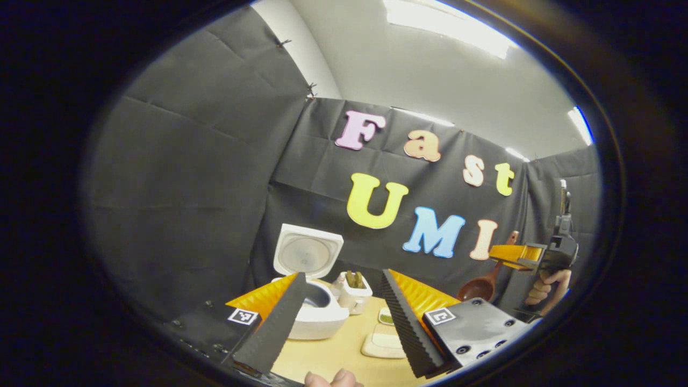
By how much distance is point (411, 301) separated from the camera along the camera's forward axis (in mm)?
92

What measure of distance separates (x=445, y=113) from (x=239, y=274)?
3767mm

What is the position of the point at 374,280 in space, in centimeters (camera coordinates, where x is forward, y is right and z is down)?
(98.9, 19.9, 62.3)

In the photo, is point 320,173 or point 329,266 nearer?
point 329,266

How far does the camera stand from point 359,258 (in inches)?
40.46

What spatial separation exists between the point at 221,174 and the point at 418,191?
116.2 cm

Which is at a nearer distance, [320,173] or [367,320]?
[367,320]

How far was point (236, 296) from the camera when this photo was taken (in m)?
0.848

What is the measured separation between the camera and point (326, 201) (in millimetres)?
1114

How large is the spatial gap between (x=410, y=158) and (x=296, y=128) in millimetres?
919

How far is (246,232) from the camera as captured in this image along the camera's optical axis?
976 millimetres

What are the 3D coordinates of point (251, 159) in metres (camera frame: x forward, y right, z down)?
(0.902, -0.562, -0.255)

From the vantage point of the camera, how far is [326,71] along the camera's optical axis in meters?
2.261

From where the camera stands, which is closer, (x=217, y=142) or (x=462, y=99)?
(x=217, y=142)

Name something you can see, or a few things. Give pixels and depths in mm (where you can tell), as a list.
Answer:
- rice cooker [317, 312]: 432 mm
- bench [333, 349]

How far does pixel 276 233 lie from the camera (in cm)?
108.9

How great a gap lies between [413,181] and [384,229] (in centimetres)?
40.0

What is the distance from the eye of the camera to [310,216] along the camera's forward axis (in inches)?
43.49
